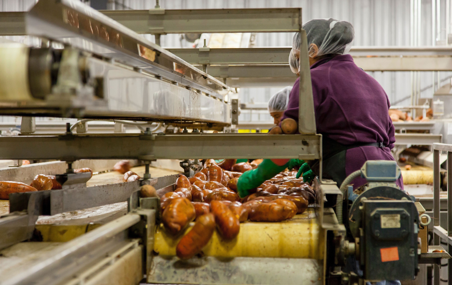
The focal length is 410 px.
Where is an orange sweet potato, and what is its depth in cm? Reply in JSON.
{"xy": [273, 211], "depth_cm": 141.7}
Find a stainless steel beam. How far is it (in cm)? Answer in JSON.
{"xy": [209, 20], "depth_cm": 150.8}
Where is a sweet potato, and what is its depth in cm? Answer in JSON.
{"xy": [294, 199], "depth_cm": 154.3}
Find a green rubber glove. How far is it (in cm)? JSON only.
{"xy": [257, 176], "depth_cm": 164.1}
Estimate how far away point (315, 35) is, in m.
1.681
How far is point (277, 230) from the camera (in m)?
1.364
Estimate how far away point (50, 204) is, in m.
1.409
